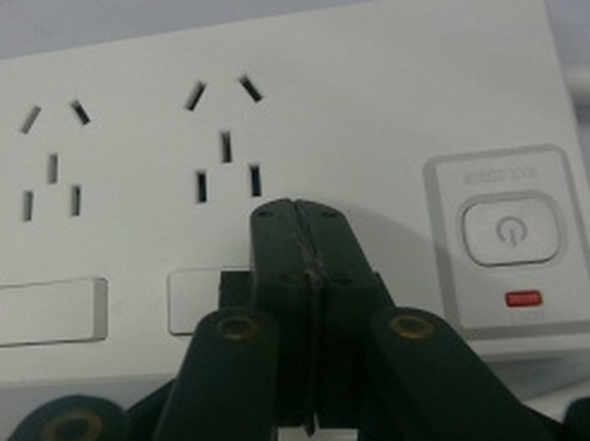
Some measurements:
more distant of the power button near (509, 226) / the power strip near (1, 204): power strip
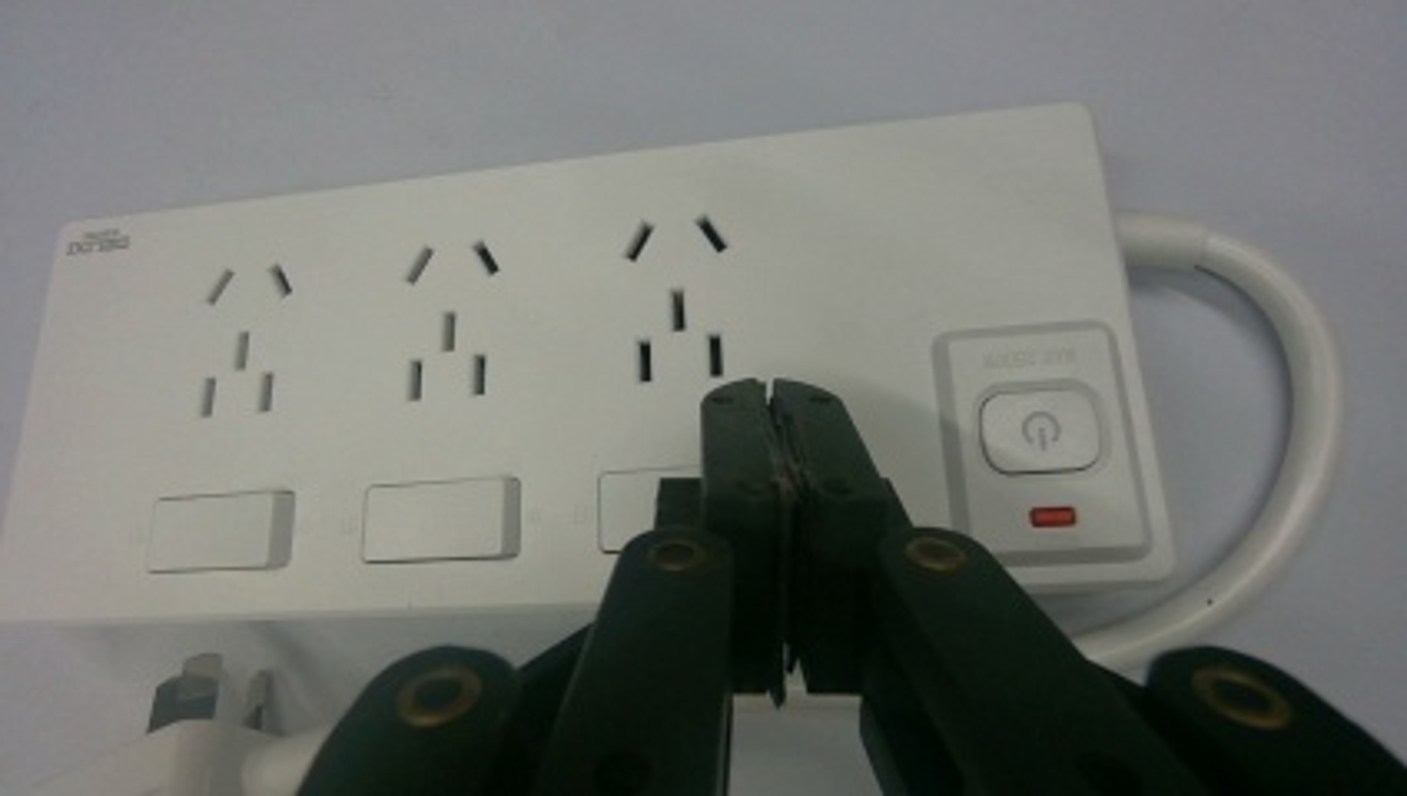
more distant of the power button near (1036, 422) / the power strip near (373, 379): power strip
